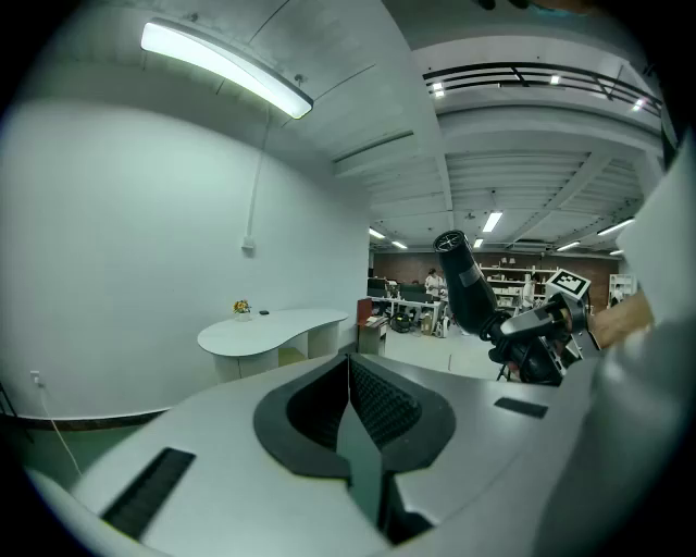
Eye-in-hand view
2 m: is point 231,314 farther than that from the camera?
No.
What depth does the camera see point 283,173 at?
1.30 m.
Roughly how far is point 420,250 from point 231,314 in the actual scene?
4.92 m.
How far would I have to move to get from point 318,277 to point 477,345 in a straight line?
3.73 m.
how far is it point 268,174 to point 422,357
3.44 m.
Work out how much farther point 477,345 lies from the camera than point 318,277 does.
1.14 m.
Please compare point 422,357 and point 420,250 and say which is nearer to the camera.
Point 422,357.
